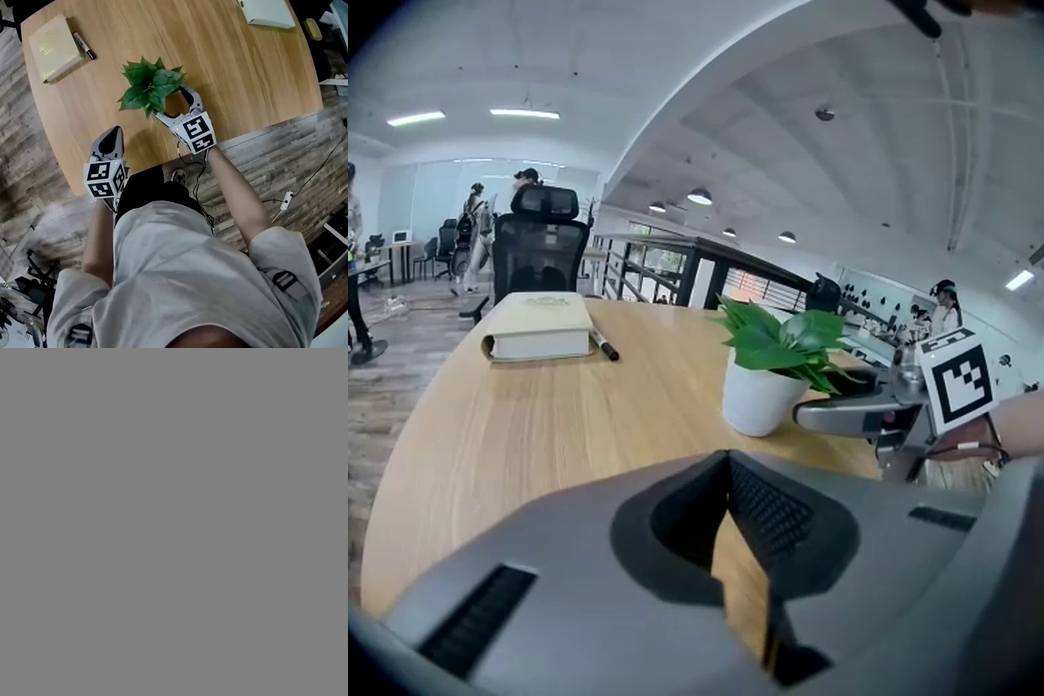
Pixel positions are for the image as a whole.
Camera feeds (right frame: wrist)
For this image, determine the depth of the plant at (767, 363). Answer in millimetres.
The plant at (767, 363) is at a depth of 147 millimetres.
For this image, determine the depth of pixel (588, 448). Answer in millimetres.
Pixel (588, 448) is at a depth of 176 millimetres.
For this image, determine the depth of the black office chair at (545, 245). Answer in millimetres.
The black office chair at (545, 245) is at a depth of 928 millimetres.
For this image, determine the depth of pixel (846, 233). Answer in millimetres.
Pixel (846, 233) is at a depth of 4401 millimetres.
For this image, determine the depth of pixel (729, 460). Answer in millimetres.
Pixel (729, 460) is at a depth of 95 millimetres.
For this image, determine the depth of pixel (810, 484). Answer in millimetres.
Pixel (810, 484) is at a depth of 59 millimetres.
